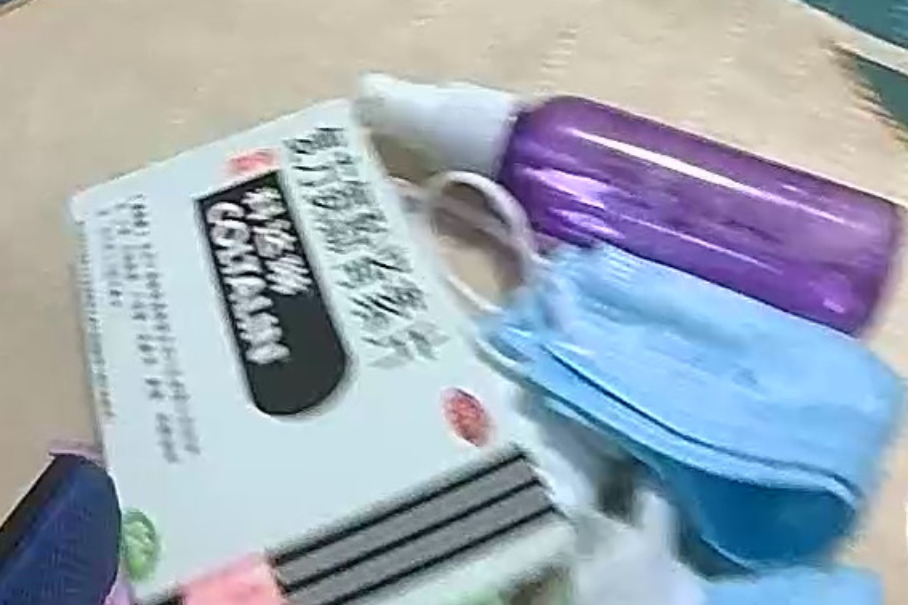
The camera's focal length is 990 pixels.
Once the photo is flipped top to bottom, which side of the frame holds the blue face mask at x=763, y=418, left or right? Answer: right
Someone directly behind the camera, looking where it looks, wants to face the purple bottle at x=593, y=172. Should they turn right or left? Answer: right
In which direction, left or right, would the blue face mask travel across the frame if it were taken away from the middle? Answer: right
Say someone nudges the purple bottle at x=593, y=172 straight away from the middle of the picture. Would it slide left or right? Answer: right
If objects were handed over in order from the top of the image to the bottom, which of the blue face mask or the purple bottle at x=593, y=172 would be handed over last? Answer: the blue face mask
